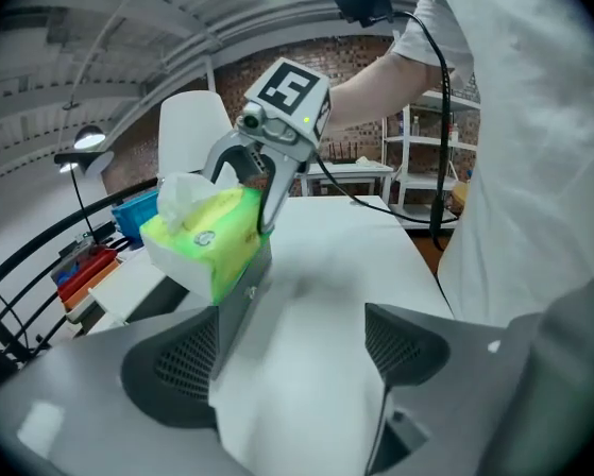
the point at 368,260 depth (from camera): 29.4 cm
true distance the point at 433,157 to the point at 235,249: 259.7 cm
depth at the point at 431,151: 157.1 cm
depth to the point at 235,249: 13.1 cm
